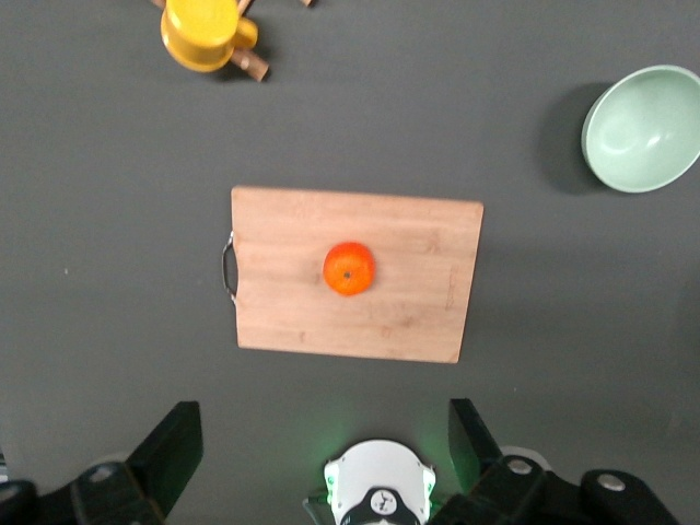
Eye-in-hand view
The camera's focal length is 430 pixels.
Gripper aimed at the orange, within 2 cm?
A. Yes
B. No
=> B. No
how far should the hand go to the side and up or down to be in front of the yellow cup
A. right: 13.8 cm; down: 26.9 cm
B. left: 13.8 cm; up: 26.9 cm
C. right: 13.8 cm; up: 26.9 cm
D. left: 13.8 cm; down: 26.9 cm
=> B. left: 13.8 cm; up: 26.9 cm
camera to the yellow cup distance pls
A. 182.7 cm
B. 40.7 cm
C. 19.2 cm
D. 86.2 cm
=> B. 40.7 cm
